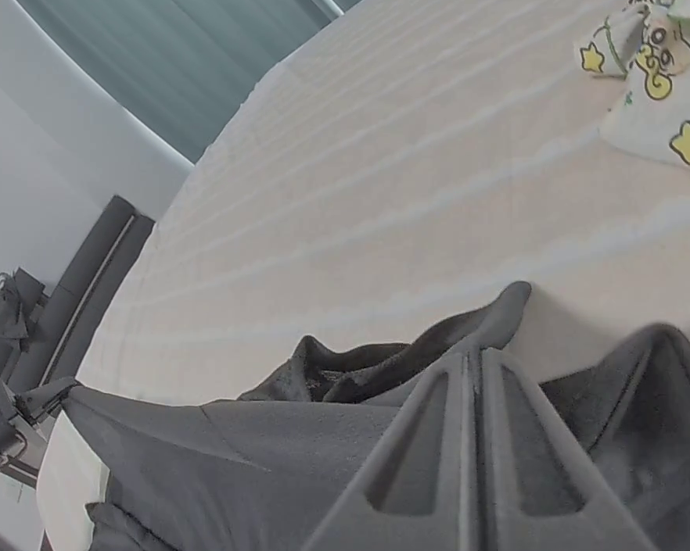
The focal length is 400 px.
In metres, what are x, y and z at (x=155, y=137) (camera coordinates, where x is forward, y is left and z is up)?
(2.531, 1.268, 0.804)

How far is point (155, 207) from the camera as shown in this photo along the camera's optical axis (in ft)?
8.26

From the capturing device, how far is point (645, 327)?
0.13 meters

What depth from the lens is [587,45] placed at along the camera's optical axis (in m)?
0.19

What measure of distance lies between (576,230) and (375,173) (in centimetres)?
22.8

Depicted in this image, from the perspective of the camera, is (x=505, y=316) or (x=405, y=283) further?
(x=405, y=283)

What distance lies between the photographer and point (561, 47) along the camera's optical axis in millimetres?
253

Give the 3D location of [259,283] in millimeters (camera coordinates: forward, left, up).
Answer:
(447, 90, -10)

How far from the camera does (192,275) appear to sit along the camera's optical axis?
653 millimetres

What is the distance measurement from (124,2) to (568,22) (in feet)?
7.15

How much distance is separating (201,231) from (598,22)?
2.344ft

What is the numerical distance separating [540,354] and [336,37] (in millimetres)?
1025

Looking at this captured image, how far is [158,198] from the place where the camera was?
252.4 centimetres

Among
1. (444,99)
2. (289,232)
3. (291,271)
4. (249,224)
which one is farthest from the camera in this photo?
(249,224)

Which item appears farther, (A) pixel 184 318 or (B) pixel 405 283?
(A) pixel 184 318

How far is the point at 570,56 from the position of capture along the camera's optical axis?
239 millimetres

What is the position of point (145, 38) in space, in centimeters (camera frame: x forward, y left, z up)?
(181.8, 109.5, 109.9)

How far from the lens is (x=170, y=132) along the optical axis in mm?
2436

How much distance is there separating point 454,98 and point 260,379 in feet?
0.98

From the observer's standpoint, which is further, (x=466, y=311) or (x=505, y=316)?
(x=466, y=311)

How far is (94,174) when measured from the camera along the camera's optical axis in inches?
91.12

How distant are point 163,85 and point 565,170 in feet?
7.89

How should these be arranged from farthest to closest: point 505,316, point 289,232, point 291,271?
point 289,232
point 291,271
point 505,316
